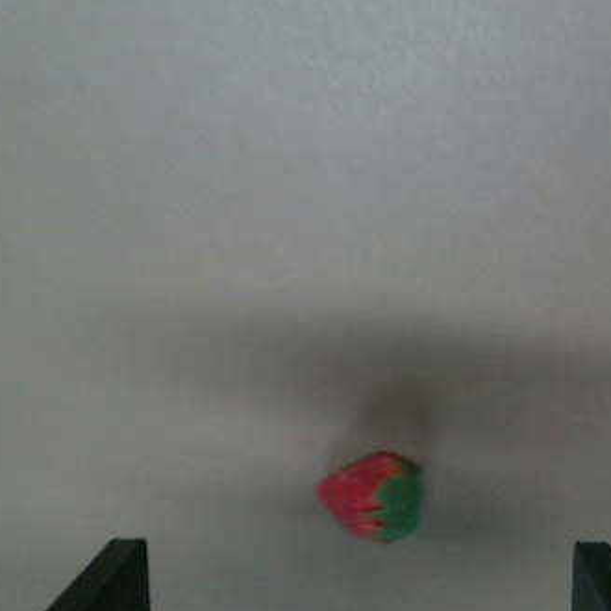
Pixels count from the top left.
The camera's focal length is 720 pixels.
- Camera distance of the strawberry? Roughly is fine.
- about 255 millimetres
- is the strawberry thinner than 90 millimetres across
- yes
